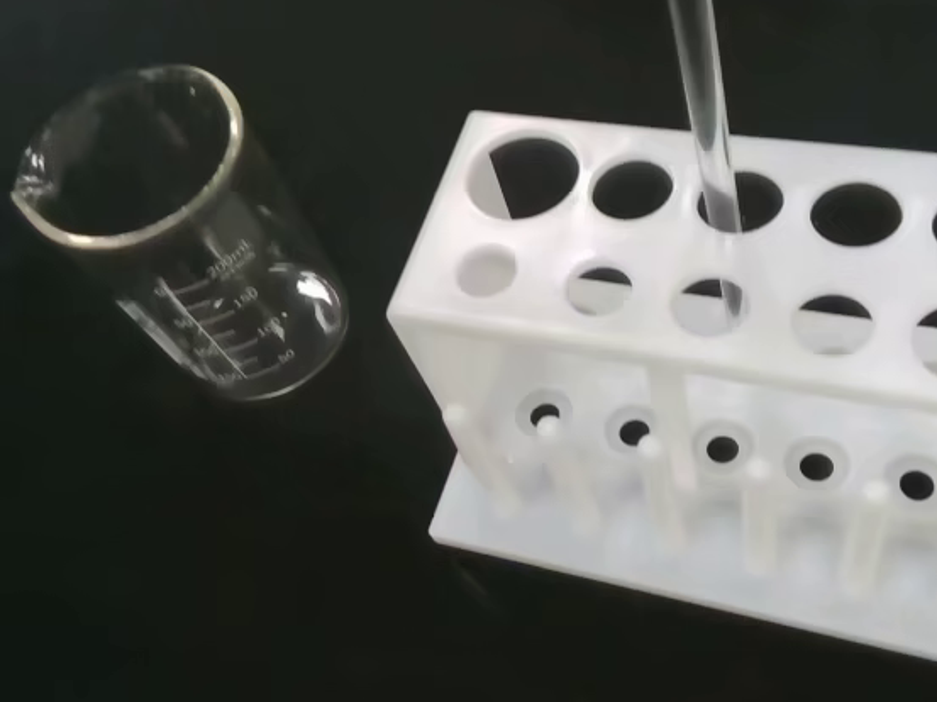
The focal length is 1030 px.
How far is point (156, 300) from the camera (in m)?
0.31
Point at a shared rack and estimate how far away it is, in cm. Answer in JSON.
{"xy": [746, 401], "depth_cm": 32.5}
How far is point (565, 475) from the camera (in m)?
0.28
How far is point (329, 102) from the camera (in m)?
0.43
